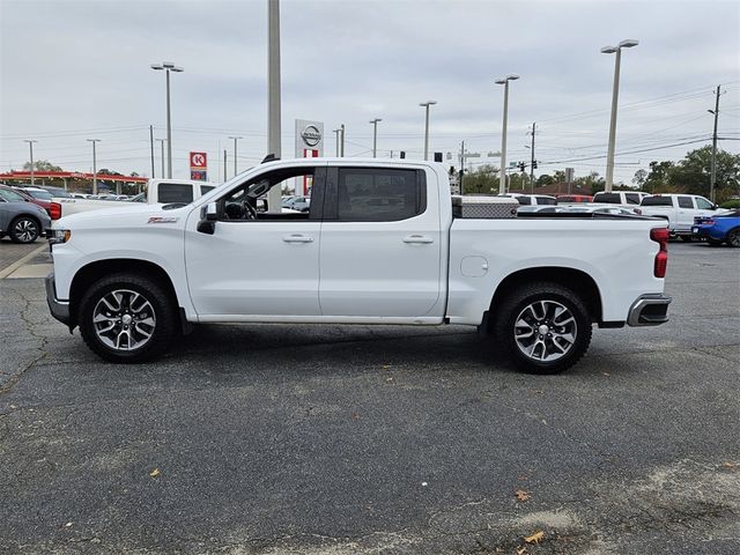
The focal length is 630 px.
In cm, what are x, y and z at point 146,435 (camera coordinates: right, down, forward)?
(-151, 107, 428)

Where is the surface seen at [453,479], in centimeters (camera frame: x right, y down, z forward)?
(49, 119, 374)

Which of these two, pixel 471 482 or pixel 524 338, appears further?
pixel 524 338

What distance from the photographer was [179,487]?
11.7ft

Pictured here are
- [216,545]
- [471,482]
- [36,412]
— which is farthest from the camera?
[36,412]

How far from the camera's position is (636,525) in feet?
10.8

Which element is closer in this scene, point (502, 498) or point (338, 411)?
point (502, 498)

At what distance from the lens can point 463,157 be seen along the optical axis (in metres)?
36.4

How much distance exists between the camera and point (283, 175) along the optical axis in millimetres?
5945

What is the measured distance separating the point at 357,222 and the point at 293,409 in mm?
1820

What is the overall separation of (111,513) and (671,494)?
3.09 meters

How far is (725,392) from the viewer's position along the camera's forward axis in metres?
5.46

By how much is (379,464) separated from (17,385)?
3.28 m

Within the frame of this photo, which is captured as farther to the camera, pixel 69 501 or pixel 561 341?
pixel 561 341

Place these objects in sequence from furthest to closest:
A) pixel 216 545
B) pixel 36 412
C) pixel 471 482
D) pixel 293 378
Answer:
pixel 293 378 > pixel 36 412 > pixel 471 482 > pixel 216 545

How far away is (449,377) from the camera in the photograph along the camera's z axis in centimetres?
573

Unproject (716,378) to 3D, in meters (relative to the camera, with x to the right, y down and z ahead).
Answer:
(3.22, 0.94, 5.88)

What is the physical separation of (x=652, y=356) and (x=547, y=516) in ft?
12.9

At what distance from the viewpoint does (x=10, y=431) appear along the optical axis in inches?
169

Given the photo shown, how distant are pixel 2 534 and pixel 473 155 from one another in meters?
34.0

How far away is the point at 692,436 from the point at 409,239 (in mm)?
2684

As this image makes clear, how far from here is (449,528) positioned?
3.21 meters

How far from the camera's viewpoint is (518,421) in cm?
468
